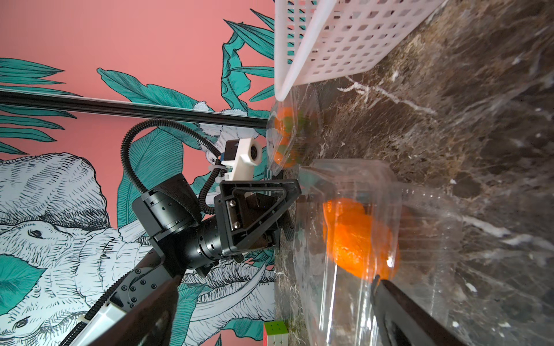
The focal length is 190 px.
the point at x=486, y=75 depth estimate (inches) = 4.8
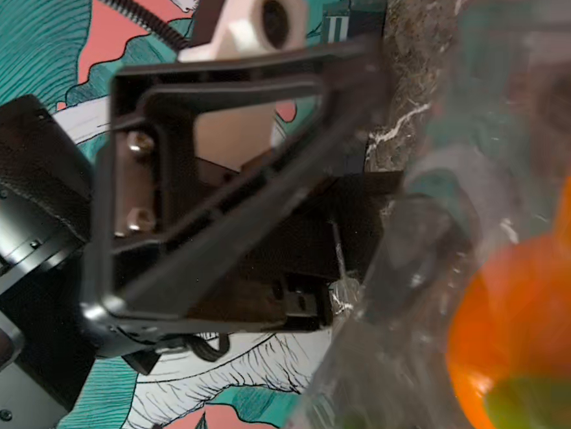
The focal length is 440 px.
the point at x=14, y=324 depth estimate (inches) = 7.6
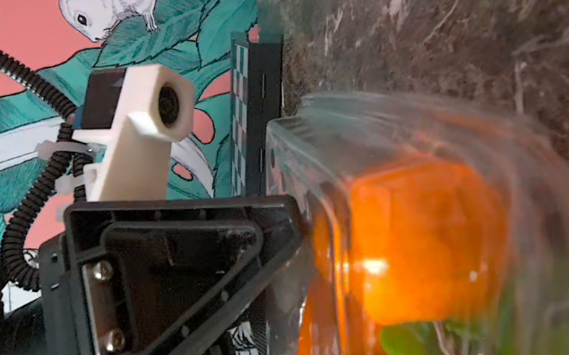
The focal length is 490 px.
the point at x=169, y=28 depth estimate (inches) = 25.6
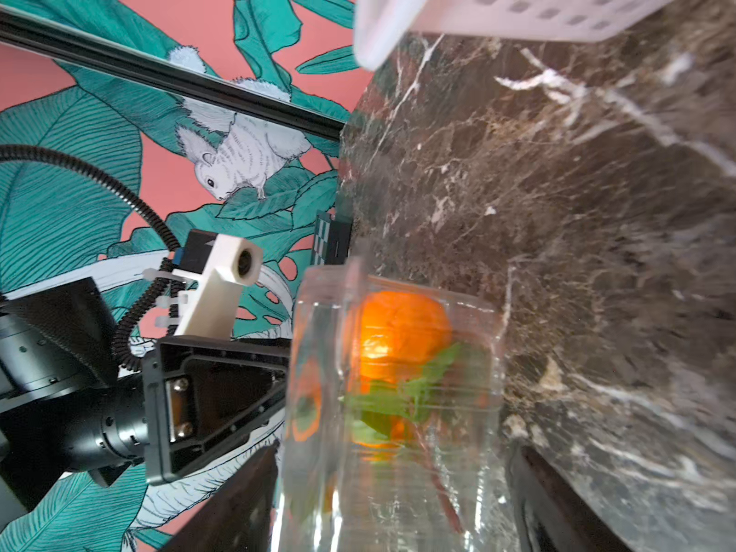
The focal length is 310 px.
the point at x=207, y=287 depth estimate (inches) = 8.9
